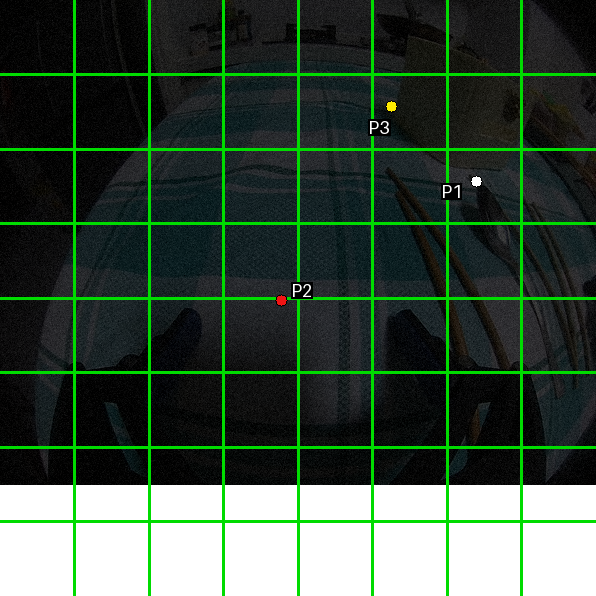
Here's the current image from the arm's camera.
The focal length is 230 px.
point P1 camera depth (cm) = 18
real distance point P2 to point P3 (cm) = 33
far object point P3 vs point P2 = point P3
